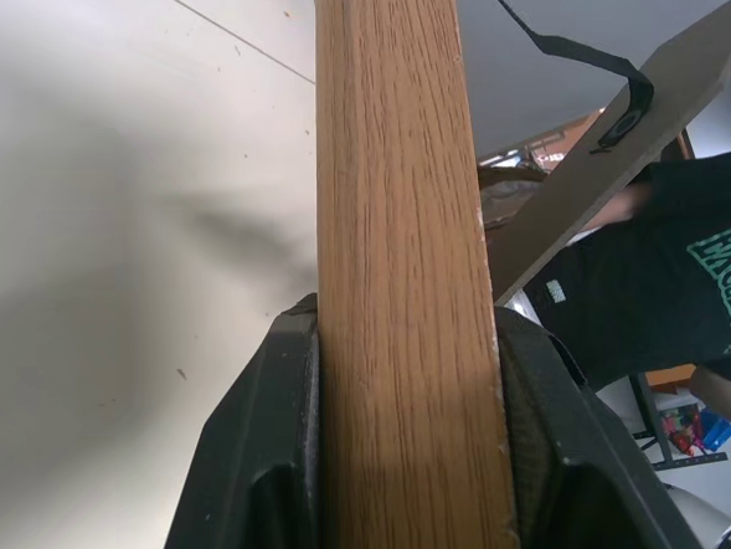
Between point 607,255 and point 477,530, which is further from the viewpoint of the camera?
point 607,255

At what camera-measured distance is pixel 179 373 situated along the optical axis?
0.718ft

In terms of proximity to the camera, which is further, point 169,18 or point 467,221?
point 169,18

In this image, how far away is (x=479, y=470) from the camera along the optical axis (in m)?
0.067

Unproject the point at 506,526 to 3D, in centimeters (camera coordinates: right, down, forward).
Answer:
(1.9, 3.3, 6.5)

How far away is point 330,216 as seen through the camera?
9.0cm

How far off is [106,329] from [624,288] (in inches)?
37.52

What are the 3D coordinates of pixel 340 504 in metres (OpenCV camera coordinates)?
(-0.003, 0.032, 0.068)

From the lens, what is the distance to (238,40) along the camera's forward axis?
395 millimetres

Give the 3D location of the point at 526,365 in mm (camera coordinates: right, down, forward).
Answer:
(23, 13, 69)

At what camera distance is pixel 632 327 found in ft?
3.105

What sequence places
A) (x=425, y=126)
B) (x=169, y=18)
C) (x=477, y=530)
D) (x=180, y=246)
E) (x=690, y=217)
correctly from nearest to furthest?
(x=477, y=530), (x=425, y=126), (x=180, y=246), (x=169, y=18), (x=690, y=217)

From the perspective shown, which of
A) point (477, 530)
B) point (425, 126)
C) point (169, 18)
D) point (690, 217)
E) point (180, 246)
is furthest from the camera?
point (690, 217)

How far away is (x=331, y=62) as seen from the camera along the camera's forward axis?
3.96 inches

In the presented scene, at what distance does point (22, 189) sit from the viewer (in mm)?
177

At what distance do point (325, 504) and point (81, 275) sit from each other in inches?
6.38

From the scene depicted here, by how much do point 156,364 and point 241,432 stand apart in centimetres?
16.7

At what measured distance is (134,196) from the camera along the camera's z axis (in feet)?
0.752

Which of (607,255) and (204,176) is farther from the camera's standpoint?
(607,255)

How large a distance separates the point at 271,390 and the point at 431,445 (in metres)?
0.023

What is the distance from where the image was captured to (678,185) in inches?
35.54
